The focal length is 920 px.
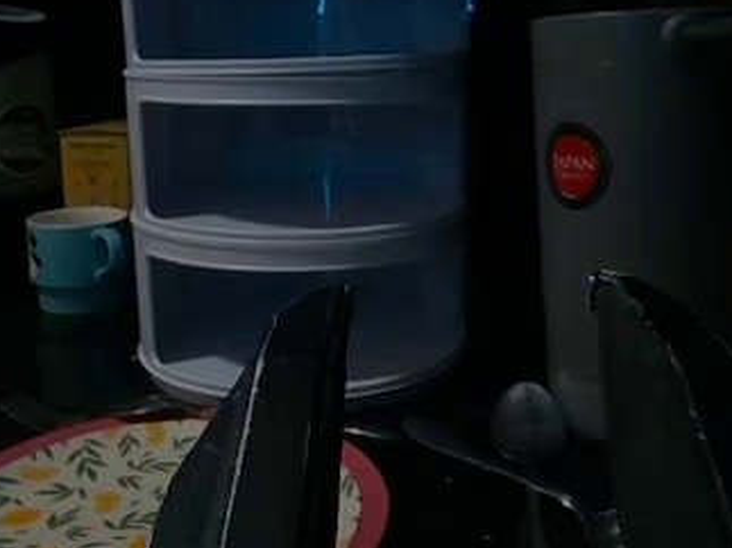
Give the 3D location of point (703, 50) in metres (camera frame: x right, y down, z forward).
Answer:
(0.164, -0.108, 0.431)

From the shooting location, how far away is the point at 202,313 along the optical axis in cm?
63.0

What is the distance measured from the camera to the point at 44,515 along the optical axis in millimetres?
451

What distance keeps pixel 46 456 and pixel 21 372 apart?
17.5cm

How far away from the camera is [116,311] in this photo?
781 millimetres

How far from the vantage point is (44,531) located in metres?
0.438

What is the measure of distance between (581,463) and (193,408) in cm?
23.5

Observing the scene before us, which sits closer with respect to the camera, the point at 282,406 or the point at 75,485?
the point at 282,406

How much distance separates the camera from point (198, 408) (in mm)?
581

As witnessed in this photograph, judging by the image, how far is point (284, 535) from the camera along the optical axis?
0.074m

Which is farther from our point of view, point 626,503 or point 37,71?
point 37,71

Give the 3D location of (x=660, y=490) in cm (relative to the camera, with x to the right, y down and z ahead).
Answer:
(2.7, 1.9, 8.5)

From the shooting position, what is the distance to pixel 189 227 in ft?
1.871

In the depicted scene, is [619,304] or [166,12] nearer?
[619,304]

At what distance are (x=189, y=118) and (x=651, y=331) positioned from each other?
0.547 metres

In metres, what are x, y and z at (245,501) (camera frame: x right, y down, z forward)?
(-0.009, 0.018, 0.076)

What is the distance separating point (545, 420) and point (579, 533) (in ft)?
0.293

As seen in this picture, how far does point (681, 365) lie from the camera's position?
0.084m

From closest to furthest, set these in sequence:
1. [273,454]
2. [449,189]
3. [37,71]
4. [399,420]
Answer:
[273,454] → [399,420] → [449,189] → [37,71]

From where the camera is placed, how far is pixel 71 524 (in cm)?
44.5

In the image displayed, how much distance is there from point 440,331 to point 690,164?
0.229 meters

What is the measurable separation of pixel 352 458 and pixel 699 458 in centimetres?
42.3

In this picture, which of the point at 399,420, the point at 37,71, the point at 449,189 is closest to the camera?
the point at 399,420
